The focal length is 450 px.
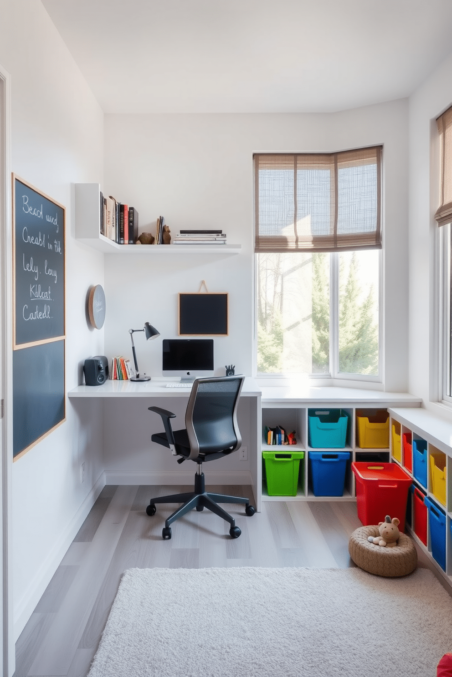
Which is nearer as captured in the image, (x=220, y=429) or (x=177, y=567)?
(x=177, y=567)

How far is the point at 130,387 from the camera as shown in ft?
10.0

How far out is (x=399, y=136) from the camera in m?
3.36

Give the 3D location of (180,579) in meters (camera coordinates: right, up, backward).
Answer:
(-0.23, -1.21, -2.25)

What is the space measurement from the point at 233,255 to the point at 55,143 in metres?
1.55

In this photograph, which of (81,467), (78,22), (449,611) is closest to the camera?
(449,611)

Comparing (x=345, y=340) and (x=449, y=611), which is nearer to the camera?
(x=449, y=611)

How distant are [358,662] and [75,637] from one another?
114 centimetres

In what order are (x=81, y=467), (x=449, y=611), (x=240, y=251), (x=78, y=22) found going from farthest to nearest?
(x=240, y=251), (x=81, y=467), (x=78, y=22), (x=449, y=611)

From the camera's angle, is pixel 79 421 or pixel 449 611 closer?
pixel 449 611

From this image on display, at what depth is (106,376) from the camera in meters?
3.24

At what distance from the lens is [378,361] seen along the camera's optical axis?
11.5ft

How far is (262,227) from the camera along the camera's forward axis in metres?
3.59

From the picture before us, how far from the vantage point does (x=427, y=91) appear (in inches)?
119

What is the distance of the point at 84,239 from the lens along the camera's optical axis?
2.79m

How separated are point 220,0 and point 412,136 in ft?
5.76

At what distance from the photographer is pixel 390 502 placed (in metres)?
2.73

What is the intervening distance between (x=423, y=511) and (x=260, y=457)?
104 cm

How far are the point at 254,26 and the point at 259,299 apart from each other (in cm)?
184

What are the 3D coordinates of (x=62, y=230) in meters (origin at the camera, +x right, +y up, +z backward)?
(-0.92, 0.60, -2.51)

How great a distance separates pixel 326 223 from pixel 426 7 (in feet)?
4.95

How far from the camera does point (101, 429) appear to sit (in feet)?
11.6

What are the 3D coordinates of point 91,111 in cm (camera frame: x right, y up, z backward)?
(-94, 159, -313)
